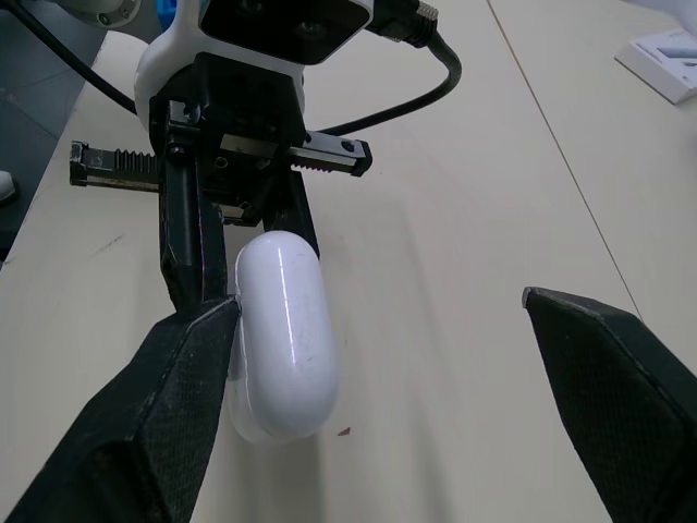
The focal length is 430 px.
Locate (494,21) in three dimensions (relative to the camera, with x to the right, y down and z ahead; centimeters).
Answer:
(16.9, -28.3, 49.1)

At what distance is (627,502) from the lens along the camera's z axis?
6.7cm

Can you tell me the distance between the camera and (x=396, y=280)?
261 mm

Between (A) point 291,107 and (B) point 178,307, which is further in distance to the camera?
(A) point 291,107

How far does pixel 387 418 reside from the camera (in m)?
0.21

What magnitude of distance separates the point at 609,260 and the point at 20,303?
1.241 ft

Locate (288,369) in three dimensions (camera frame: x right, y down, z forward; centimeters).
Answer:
(-1.3, 2.3, 9.2)

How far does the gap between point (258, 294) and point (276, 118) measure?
2.64 inches

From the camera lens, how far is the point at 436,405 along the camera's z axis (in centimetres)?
22.4

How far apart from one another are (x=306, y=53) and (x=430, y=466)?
0.617 feet

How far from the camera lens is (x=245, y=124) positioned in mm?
135

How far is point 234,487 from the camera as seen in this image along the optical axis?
176 millimetres

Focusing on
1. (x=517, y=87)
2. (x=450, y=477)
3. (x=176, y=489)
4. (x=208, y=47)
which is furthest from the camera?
(x=517, y=87)

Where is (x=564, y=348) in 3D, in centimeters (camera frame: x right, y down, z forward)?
(4.4, 1.7, 8.6)

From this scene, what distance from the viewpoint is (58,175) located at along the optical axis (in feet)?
0.74

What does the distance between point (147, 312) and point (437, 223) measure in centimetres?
18.9

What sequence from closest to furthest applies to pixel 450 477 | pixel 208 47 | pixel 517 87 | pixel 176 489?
pixel 176 489
pixel 208 47
pixel 450 477
pixel 517 87

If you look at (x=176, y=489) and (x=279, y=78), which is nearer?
(x=176, y=489)

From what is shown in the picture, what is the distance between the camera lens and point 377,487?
0.634 ft

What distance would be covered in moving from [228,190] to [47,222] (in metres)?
0.12

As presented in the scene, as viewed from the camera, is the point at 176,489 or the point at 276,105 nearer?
the point at 176,489

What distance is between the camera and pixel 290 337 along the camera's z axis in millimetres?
96

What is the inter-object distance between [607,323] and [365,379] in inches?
6.25
